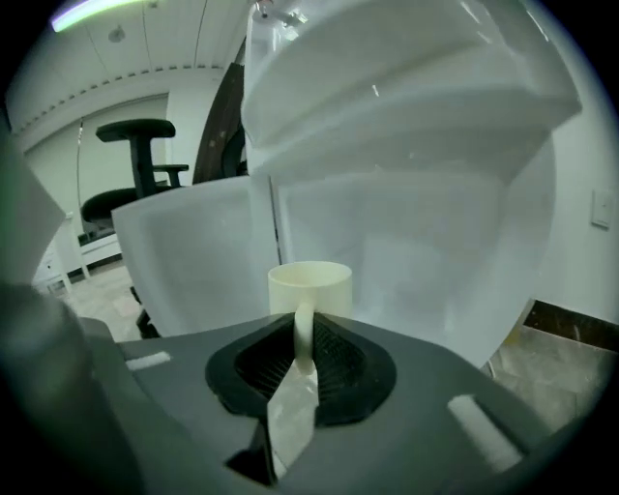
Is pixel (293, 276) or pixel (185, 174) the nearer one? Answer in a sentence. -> Pixel (293, 276) is the nearer one.
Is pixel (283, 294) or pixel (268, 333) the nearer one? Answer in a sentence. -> Pixel (268, 333) is the nearer one.
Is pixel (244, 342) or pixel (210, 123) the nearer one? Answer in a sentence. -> Pixel (244, 342) is the nearer one.
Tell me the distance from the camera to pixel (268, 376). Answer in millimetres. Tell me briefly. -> Depth: 69mm.
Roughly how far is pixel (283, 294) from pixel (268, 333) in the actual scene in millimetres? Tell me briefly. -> Around 37mm.
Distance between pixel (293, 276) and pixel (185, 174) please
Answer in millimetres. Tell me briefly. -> Somewhere around 1171mm.
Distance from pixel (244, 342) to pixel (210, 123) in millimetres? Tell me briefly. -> Close to 1344mm.
